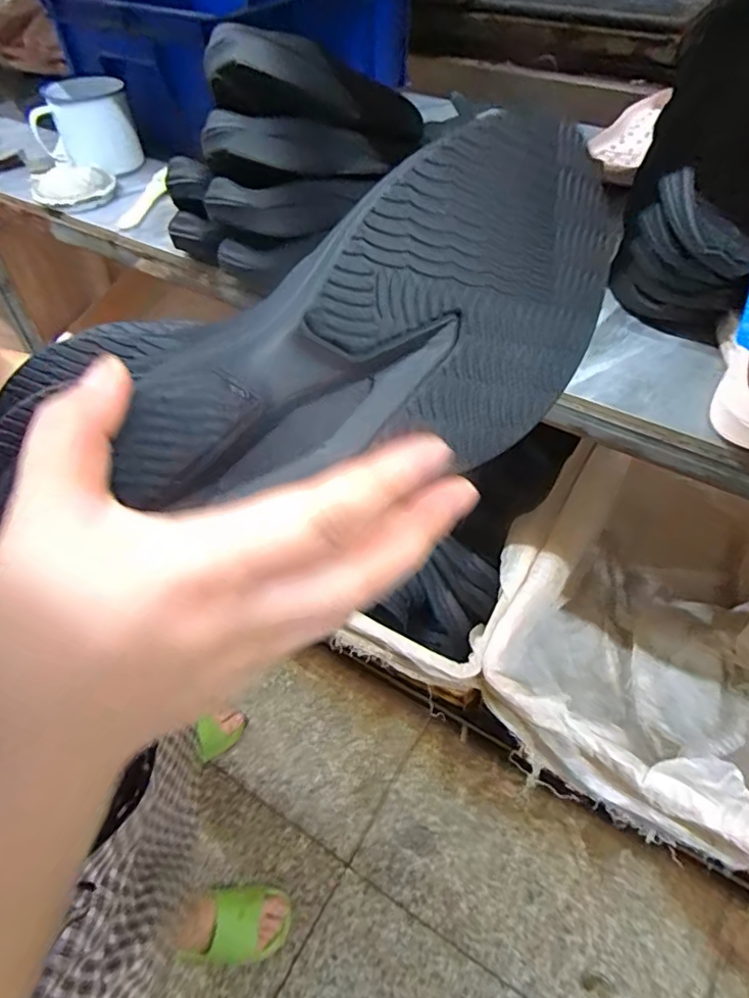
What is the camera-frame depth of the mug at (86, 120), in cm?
78.2
